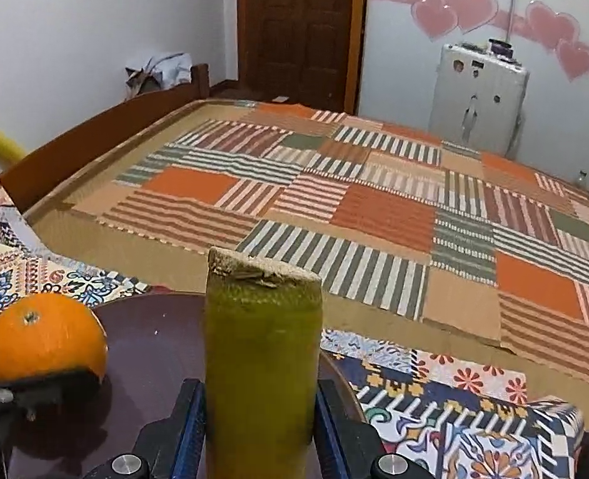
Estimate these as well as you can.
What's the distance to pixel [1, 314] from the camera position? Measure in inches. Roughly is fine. 6 in.
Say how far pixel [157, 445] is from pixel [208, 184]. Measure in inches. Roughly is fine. 28 in.
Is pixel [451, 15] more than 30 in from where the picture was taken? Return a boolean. True
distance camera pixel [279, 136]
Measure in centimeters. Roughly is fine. 99 cm.
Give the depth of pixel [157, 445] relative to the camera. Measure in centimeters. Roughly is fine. 8 cm.
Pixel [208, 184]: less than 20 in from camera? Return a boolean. False
